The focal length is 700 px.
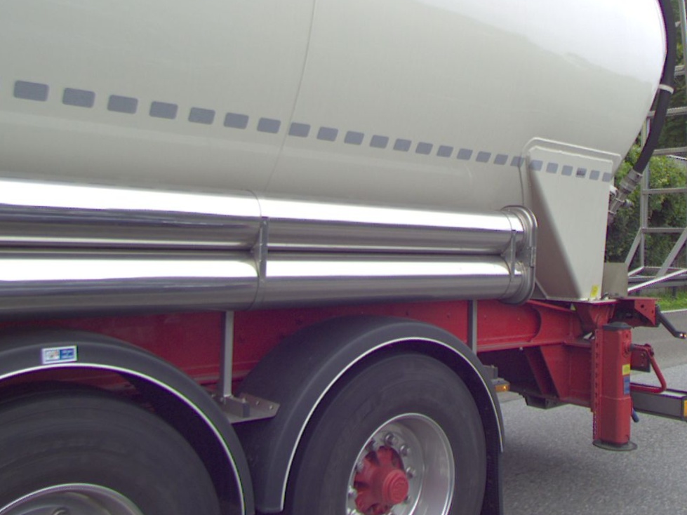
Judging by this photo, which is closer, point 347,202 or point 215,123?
point 215,123

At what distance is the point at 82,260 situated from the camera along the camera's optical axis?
383 cm

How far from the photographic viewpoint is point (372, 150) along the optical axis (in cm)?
289

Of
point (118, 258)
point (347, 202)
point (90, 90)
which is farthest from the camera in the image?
point (118, 258)

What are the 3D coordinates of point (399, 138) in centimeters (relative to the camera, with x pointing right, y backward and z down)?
(22, -274, -45)

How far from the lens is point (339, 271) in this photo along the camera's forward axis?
2.56 m

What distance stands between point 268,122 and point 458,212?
49.2 inches

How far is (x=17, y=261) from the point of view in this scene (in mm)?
3635

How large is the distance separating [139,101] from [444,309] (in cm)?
203

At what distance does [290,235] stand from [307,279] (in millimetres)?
161

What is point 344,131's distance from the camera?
2574 mm

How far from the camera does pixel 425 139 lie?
287 centimetres

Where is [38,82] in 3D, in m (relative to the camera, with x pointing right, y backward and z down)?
(-0.84, -1.95, -0.47)

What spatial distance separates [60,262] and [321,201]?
176 cm

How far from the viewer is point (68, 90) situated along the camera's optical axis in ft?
6.46

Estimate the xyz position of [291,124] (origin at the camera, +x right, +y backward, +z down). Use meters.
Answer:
(-0.18, -2.43, -0.45)

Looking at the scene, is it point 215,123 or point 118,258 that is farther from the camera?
point 118,258

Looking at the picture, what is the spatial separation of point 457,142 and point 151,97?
1450 mm

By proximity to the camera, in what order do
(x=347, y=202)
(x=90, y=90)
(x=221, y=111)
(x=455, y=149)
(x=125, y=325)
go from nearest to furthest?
(x=90, y=90) < (x=221, y=111) < (x=347, y=202) < (x=455, y=149) < (x=125, y=325)

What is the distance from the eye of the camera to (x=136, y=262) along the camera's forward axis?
4.09 meters

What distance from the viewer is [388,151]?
2.93m

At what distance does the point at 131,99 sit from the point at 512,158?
186cm

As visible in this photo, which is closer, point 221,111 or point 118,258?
point 221,111
